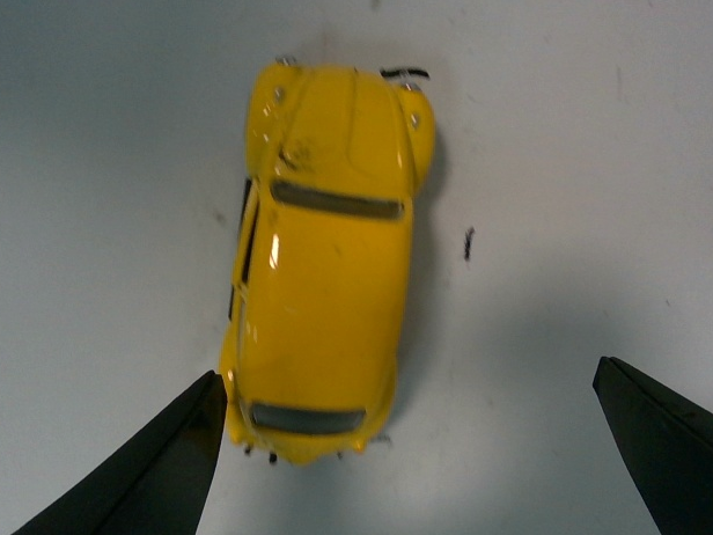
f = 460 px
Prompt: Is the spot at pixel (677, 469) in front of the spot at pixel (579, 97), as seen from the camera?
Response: Yes

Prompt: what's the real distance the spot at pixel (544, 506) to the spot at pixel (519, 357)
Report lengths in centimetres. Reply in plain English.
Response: The straight-line distance between the spot at pixel (544, 506) and the spot at pixel (519, 357) is 5.3 cm.

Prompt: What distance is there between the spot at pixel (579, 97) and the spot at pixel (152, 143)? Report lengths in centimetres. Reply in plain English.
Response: The Euclidean distance from the spot at pixel (579, 97) to the spot at pixel (152, 143) measures 13.6 cm.

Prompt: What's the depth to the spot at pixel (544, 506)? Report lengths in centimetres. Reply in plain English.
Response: Relative to the camera, the spot at pixel (544, 506) sits at a depth of 15.6 cm.

